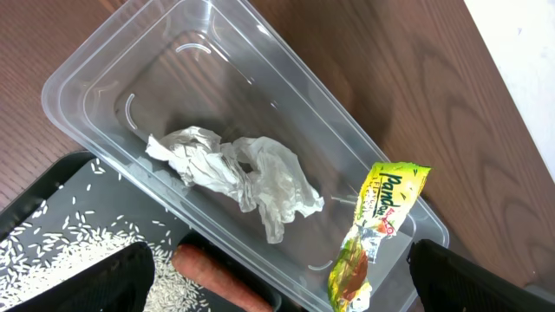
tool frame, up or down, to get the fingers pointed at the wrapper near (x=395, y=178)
down

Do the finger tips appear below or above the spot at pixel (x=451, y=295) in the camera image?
above

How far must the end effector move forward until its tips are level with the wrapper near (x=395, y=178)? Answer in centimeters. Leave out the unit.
12.7

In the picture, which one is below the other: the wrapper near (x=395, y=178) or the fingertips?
the fingertips

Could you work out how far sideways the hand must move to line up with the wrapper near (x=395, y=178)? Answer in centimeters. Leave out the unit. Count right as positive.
+9.5

